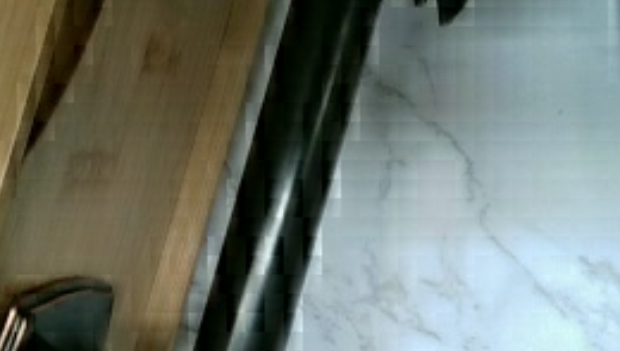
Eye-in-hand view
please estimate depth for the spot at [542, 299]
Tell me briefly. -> Looks like 229 millimetres.
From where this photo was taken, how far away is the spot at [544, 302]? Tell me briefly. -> Close to 229 millimetres.
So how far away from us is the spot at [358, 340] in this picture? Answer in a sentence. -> It's roughly 243 millimetres from the lens.
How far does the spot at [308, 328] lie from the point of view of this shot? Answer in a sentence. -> I'd estimate 246 millimetres.
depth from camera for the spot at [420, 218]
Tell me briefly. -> Roughly 238 millimetres.
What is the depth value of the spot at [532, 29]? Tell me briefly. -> Looks like 228 millimetres.
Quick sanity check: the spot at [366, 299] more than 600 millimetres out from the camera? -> no
